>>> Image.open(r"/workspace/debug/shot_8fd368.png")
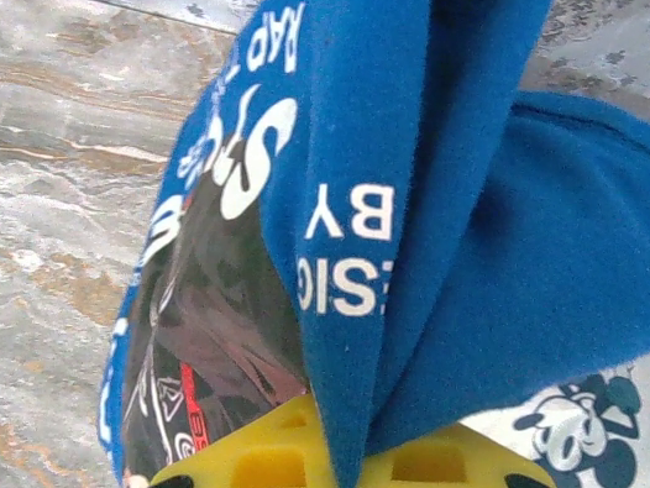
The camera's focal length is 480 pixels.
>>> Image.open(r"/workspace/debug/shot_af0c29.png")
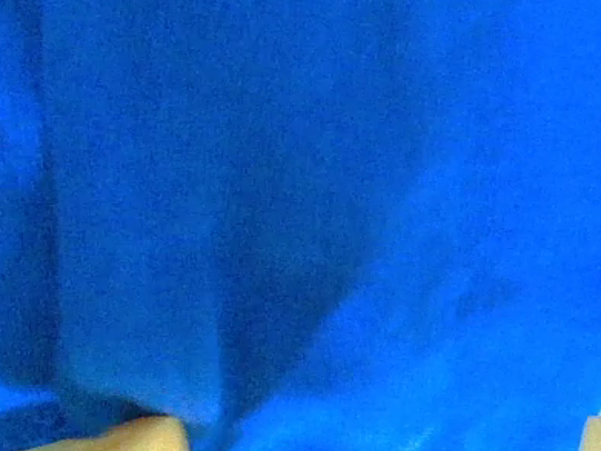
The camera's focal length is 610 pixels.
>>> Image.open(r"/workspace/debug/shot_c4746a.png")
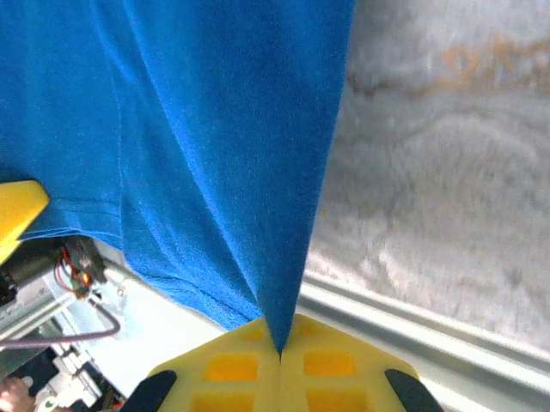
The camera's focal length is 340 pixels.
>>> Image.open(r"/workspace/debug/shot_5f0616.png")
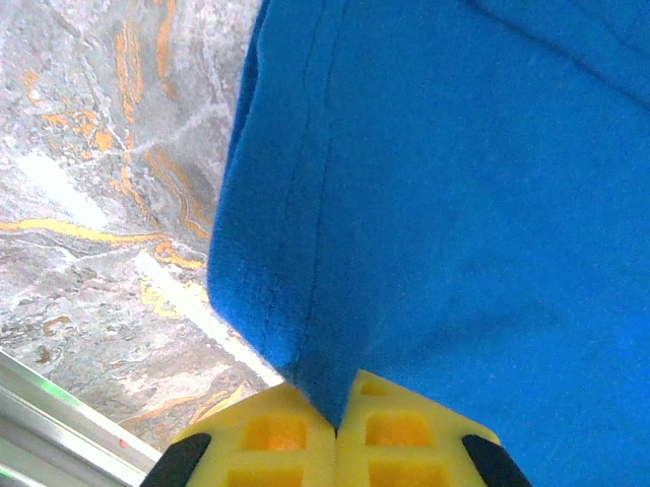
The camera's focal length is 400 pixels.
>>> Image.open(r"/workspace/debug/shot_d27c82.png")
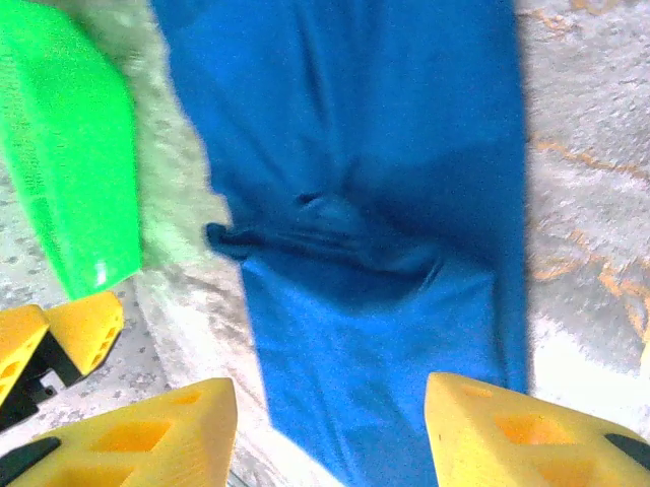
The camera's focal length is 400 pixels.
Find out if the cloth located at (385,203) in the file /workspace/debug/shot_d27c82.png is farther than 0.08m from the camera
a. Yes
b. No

a

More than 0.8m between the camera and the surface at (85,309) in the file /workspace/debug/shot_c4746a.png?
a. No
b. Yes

a

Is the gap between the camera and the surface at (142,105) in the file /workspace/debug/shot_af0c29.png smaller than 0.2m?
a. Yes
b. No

a

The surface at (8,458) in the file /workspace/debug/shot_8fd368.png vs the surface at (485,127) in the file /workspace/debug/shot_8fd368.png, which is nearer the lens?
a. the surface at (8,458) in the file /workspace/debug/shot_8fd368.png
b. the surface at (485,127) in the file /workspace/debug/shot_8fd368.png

b

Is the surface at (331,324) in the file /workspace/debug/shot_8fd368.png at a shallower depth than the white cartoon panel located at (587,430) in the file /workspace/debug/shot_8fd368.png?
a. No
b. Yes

b

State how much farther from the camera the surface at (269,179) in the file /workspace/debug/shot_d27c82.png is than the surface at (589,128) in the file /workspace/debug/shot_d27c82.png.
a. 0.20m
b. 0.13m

b

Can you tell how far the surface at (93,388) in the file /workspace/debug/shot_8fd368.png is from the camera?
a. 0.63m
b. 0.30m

b

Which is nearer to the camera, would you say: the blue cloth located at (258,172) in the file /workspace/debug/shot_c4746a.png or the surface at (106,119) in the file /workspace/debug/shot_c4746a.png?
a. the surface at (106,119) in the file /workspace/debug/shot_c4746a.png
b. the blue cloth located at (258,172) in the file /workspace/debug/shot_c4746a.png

b

